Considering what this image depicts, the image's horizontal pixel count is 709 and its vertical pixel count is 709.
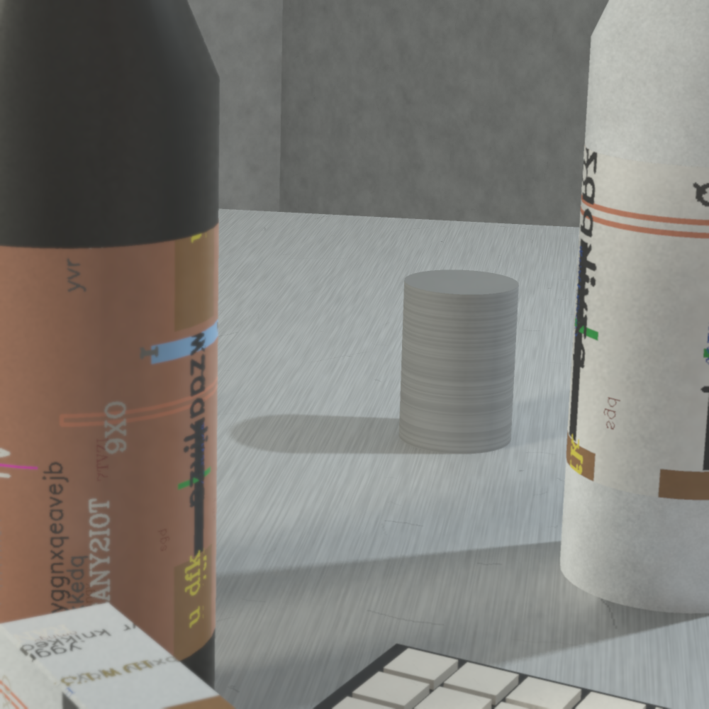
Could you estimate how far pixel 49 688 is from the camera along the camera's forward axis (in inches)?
15.55

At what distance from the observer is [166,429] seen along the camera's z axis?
451mm

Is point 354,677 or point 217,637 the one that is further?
point 217,637

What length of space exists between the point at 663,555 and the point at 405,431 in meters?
0.20

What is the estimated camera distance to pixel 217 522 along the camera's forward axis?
68.7 cm

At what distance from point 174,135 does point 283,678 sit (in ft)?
0.64

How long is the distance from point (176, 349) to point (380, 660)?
13.7cm

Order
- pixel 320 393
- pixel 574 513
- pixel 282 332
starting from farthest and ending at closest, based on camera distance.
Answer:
pixel 282 332, pixel 320 393, pixel 574 513

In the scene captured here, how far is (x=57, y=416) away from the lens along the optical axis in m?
0.44

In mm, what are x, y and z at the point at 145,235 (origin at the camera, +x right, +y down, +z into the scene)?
(-49, -28, 435)

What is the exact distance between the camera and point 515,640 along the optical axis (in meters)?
0.59

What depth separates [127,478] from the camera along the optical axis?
447 millimetres

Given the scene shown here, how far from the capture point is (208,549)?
0.48m

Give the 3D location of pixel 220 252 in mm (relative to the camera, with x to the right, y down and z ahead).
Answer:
(-85, -65, 1166)

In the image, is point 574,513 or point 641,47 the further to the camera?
point 574,513

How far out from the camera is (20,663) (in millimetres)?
409
